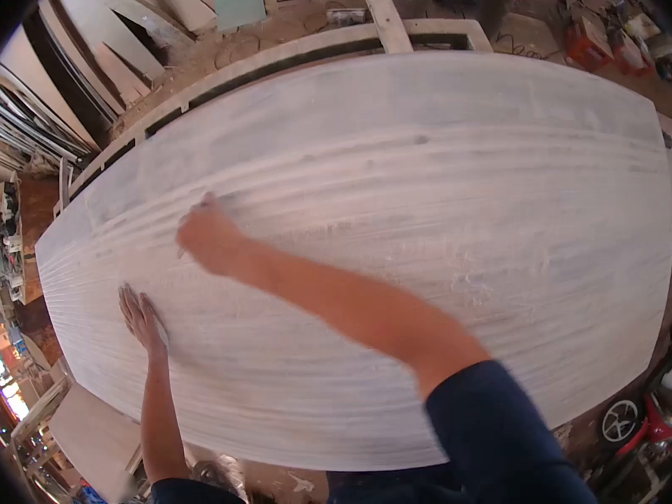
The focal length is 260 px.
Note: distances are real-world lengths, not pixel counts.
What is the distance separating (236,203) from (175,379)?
38.9 centimetres

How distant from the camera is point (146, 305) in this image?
39.1 cm

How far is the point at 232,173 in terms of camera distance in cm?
33.0

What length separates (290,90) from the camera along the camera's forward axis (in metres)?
0.297

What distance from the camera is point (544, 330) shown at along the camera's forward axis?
11.25 inches

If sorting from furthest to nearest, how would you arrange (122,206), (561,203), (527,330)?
(122,206), (527,330), (561,203)

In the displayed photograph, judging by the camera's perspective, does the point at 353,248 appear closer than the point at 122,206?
Yes

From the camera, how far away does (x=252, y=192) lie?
32.9cm

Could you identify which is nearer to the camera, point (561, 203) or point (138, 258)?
point (561, 203)

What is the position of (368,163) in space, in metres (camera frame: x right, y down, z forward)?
(0.039, -0.108, 0.299)

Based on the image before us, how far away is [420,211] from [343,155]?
11.6 centimetres

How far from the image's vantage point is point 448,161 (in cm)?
28.1

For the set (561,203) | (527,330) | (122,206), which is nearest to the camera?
(561,203)

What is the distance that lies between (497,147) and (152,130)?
0.644 m

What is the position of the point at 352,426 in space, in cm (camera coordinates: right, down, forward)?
(2.5, 29.2, 35.9)

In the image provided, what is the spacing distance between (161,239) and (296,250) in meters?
0.256

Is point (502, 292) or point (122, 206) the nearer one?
point (502, 292)

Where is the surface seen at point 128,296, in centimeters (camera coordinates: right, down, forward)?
(-42.8, 9.1, 39.8)

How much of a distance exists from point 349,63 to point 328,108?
0.249 feet

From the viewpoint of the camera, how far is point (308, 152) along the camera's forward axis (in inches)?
12.19

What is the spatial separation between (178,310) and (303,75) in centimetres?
42.6

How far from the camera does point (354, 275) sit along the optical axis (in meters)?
0.263

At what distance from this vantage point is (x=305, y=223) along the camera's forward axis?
32.6 centimetres
